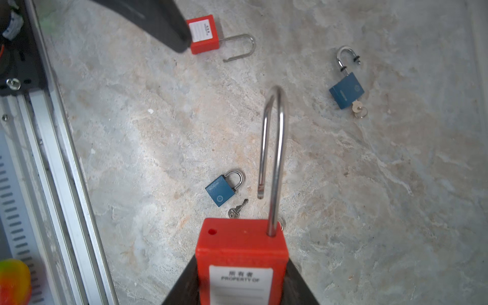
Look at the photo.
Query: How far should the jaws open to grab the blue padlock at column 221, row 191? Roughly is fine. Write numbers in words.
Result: Four centimetres
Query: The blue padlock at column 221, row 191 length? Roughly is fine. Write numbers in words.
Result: Six centimetres
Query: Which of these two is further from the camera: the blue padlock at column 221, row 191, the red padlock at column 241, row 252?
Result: The blue padlock
